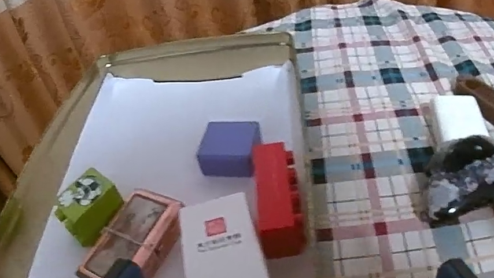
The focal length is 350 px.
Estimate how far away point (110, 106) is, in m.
0.300
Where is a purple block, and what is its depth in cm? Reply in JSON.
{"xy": [226, 145], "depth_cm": 23.8}
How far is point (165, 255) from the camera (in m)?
0.198
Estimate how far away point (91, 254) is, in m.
0.183
